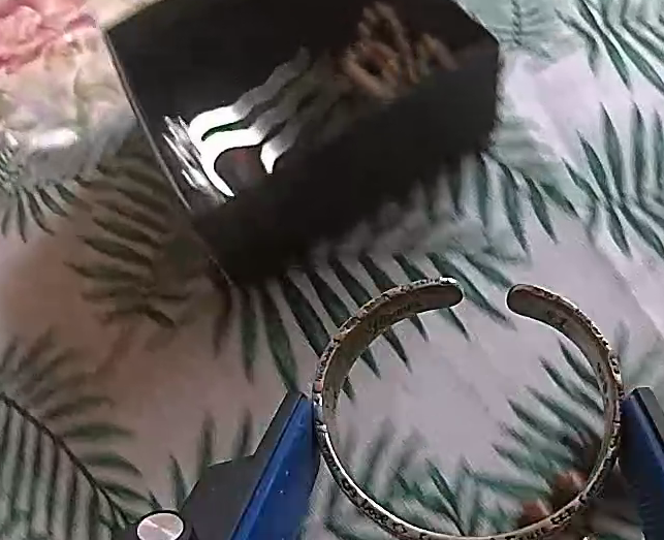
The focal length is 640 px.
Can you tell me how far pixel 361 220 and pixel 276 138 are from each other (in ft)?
0.160

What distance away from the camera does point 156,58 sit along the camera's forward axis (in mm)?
277

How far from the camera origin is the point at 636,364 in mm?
204

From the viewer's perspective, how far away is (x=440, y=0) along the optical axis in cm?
23.3

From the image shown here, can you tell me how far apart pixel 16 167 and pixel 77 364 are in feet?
1.544

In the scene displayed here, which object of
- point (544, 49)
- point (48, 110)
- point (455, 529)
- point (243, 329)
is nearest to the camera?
point (455, 529)

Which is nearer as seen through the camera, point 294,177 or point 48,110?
point 294,177

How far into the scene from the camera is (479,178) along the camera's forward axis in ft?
0.834

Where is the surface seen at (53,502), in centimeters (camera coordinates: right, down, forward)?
(-11.5, 9.1, 22.5)

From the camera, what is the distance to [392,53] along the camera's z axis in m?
0.274

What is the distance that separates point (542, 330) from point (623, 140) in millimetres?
97

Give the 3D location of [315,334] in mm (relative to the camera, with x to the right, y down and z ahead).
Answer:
(-6, 24, 236)

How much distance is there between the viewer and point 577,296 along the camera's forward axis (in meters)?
0.221

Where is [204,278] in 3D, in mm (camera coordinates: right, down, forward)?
(-52, 4, 258)

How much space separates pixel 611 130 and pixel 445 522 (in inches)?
6.97

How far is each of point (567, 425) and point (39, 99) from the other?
80.1 cm

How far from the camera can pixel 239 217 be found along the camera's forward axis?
8.40 inches

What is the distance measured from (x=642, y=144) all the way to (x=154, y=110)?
0.684 feet

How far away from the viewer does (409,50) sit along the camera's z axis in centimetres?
27.0

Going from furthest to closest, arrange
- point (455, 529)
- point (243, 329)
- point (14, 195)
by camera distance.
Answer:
point (14, 195) → point (243, 329) → point (455, 529)

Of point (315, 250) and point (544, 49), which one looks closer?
point (315, 250)

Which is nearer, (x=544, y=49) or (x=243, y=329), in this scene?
(x=243, y=329)

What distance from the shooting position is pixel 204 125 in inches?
9.85
